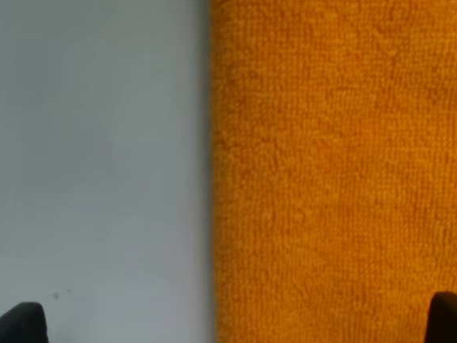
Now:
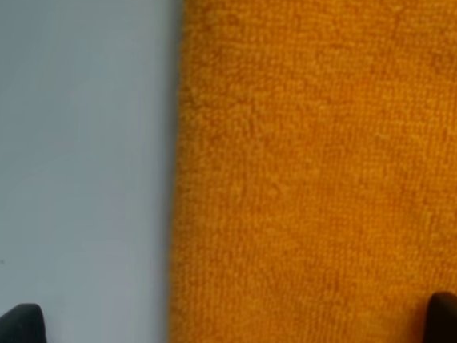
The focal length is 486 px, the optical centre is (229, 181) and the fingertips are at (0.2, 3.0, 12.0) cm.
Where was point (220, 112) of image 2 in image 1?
[248, 150]
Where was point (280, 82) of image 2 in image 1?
[297, 122]
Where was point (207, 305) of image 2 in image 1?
[250, 319]
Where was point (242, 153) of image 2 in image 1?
[269, 184]
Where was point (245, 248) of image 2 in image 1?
[279, 266]
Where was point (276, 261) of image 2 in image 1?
[308, 277]
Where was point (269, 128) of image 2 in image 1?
[291, 161]
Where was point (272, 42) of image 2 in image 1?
[287, 90]
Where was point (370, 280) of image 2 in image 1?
[394, 290]
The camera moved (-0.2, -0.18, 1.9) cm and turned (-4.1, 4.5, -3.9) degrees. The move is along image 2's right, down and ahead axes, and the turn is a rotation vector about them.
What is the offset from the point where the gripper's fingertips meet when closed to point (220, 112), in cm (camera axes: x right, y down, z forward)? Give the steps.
In image 1: (248, 150)
Lens distortion: small
Corrected for the turn = (248, 150) rotated by (4.1, -4.5, 3.9) degrees = (213, 115)
Parallax in x = 213 - 220 = -7 px, too small to triangulate
Estimated depth ≈ 10.7 cm
Right of the camera = (x - centre x) * depth / focal length = (220 - 229) * 10.7 / 486 = -0.2 cm
Down from the camera = (y - centre y) * depth / focal length = (112 - 181) * 10.7 / 486 = -1.5 cm
From the fingertips = (right, down, depth) - fingertips = (-0.2, -1.5, 10.7) - (0.2, 3.0, 12.0) = (-0.4, -4.5, -1.3) cm
Between the fingers? no
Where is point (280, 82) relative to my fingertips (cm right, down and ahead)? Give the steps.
In image 1: (297, 122)
Lens distortion: small
Corrected for the turn = (297, 122) rotated by (4.1, -4.5, 3.9) degrees = (264, 90)
Parallax in x = 264 - 280 = -16 px
Pixels from centre = 264 - 229 = 35 px
Depth = (focal length * move right - pixels from centre * move ahead) / parallax = (486 * (-0.2) - 35 * 1.9) / (-16) = (-97.2 - 66.5) / (-16) = -163.7 / (-16) = 10.2 cm
Right of the camera = (x - centre x) * depth / focal length = (280 - 229) * 10.2 / 486 = 1.1 cm
Down from the camera = (y - centre y) * depth / focal length = (82 - 181) * 10.2 / 486 = -2.1 cm
From the fingertips = (right, down, depth) - fingertips = (1.1, -2.1, 10.2) - (0.2, 3.0, 12.0) = (0.9, -5.1, -1.8) cm
Between the fingers? no
